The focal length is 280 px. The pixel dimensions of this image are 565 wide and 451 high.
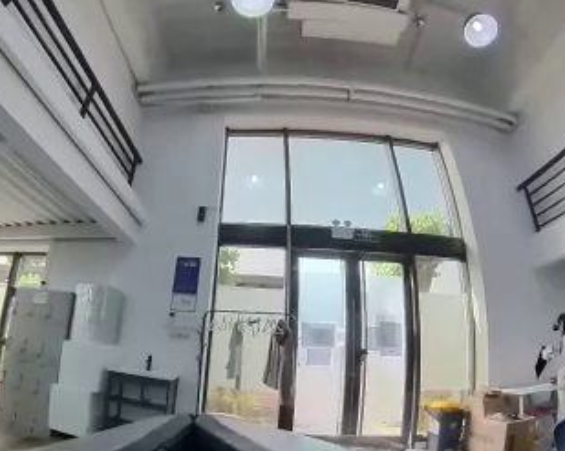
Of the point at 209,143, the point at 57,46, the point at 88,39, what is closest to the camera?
the point at 57,46

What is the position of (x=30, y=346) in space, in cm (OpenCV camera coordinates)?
(-260.6, 119.6, 191.7)

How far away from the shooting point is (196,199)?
332.5cm

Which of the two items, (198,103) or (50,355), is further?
(198,103)

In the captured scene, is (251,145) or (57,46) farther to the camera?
(251,145)

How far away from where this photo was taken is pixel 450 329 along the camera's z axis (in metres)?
3.242

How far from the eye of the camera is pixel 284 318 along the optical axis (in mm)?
2816

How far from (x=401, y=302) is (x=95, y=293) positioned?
3.510m

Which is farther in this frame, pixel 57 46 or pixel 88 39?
pixel 88 39

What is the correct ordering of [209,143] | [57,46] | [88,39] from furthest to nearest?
[209,143] → [88,39] → [57,46]

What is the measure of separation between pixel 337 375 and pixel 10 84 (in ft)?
12.603

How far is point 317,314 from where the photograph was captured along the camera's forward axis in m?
3.146

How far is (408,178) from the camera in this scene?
13.538 ft

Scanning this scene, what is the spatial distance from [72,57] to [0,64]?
1261mm

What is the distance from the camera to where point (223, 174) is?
12.305ft

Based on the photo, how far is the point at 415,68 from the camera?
4.558 meters

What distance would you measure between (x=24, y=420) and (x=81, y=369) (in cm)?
100.5

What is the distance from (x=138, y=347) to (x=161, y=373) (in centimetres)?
39.3

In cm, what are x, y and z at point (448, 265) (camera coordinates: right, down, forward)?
(221.0, 44.3, 360.5)

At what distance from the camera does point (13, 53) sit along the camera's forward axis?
1.060 meters

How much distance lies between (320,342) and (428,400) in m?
1.508

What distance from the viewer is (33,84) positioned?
1277mm

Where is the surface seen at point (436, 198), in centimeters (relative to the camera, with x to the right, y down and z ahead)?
(221.0, -44.1, 405.5)
